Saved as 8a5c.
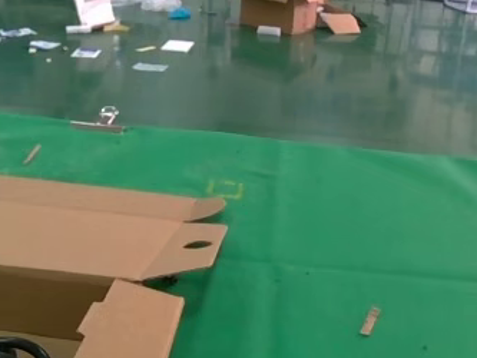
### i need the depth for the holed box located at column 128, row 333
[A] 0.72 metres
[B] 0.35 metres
B

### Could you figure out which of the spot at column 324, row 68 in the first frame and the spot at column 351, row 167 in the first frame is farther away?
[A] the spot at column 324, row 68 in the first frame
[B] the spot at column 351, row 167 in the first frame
A

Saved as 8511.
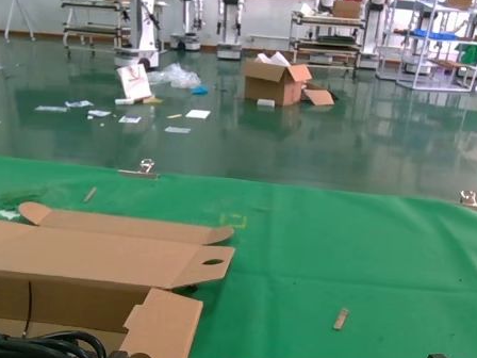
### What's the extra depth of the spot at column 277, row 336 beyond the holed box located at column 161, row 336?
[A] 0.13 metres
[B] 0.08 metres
B

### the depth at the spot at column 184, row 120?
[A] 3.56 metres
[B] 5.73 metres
A

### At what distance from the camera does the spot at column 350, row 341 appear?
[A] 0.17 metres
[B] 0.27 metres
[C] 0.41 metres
C

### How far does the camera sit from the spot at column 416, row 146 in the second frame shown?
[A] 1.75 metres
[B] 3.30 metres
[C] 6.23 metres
B

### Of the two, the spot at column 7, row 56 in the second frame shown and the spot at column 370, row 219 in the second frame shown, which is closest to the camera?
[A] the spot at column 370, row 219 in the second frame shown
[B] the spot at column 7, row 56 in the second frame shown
A

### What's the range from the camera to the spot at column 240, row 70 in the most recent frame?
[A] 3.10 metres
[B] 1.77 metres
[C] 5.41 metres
C

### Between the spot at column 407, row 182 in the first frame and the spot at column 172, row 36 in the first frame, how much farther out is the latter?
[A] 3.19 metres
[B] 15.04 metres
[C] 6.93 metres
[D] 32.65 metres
A

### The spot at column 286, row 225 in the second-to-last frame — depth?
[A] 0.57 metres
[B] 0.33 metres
A

